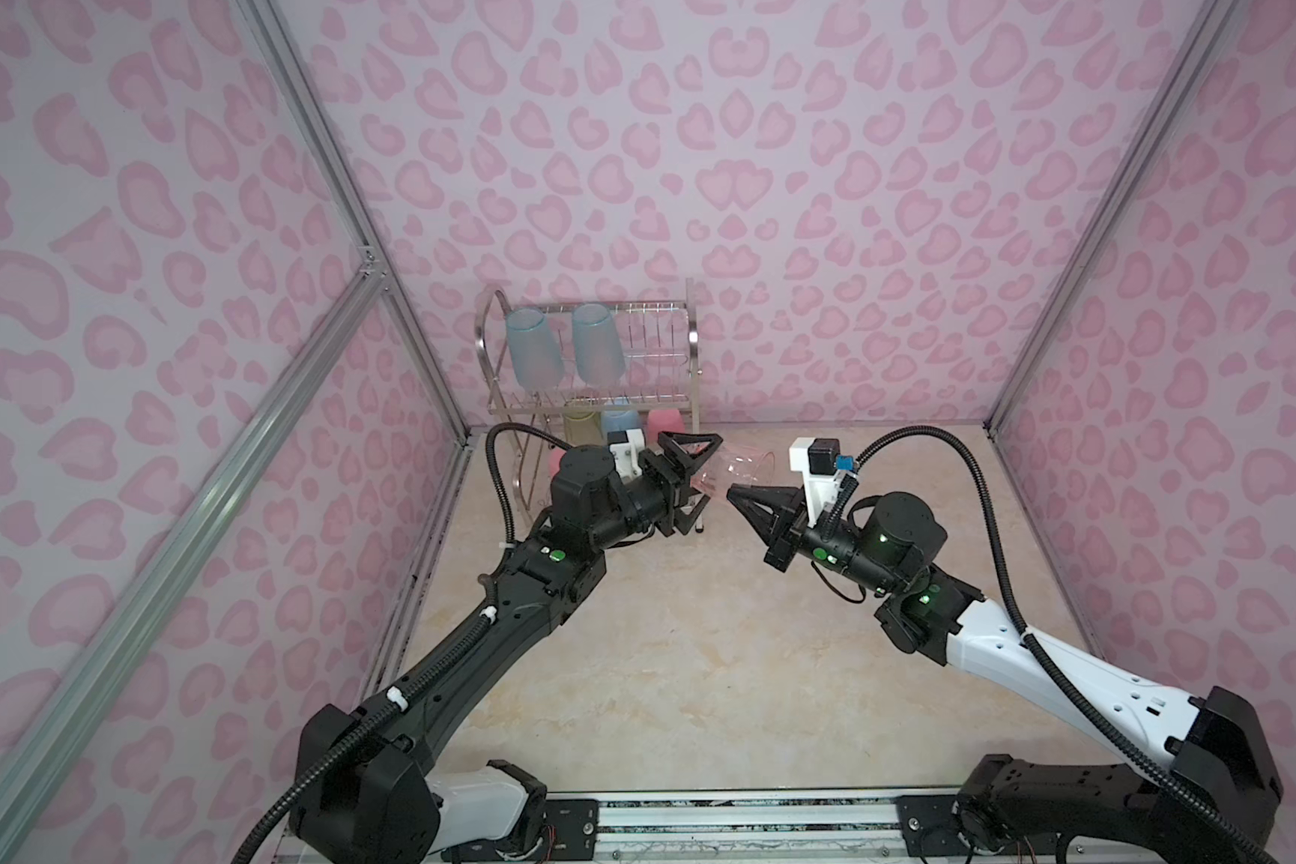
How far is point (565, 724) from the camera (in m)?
0.84
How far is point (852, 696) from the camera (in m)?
0.86
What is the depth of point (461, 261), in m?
0.97
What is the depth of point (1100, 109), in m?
0.80
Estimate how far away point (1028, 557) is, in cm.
103.6
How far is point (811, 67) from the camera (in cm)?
77.4
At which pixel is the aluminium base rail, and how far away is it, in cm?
(643, 836), 75.9 cm
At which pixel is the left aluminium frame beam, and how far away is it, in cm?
(370, 278), 90.7 cm
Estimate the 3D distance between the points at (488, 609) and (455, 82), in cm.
73.7
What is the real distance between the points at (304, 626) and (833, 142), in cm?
105.1
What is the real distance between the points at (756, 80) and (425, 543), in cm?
96.9
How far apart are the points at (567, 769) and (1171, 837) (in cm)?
68.1
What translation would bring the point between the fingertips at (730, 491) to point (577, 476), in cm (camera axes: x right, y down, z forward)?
-15.7, -1.7, -10.5
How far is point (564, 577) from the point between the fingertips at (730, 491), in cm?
21.9
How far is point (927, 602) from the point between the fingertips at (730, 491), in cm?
24.3
